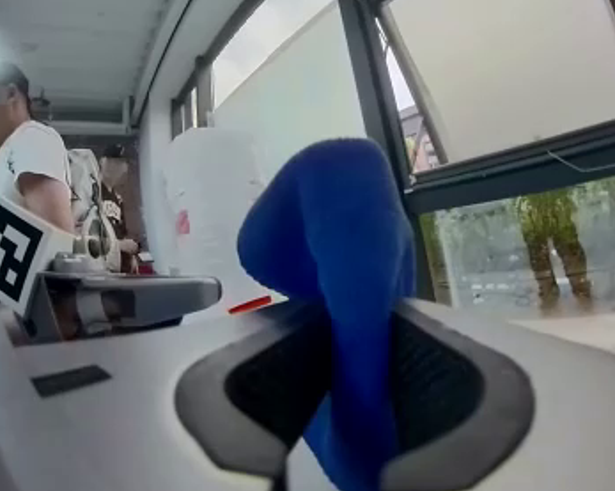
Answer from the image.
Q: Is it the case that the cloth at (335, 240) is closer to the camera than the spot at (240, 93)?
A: yep
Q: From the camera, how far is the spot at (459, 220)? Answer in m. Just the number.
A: 0.865
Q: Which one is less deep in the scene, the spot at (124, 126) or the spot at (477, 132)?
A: spot at (477, 132)
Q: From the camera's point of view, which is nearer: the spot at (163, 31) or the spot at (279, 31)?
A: spot at (279, 31)
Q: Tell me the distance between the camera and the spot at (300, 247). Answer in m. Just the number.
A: 0.112
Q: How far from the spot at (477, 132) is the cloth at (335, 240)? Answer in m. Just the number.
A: 0.988
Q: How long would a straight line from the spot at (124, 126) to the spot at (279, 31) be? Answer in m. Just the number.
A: 2.825
